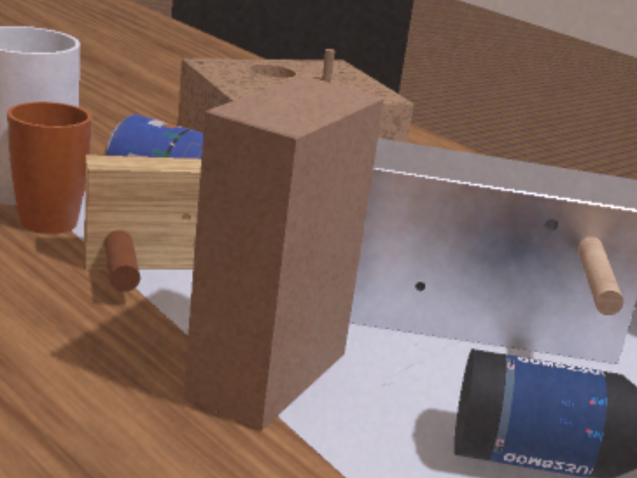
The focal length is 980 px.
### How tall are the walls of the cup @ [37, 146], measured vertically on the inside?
6.8 centimeters

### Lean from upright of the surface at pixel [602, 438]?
18 degrees

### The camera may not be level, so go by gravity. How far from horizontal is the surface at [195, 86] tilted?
90 degrees

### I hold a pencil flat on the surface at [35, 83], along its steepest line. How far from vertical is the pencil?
0 degrees

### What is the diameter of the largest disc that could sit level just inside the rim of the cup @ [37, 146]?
4.3 centimeters

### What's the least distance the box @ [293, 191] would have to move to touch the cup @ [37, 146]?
15.5 centimeters

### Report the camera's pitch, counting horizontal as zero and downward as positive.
24 degrees

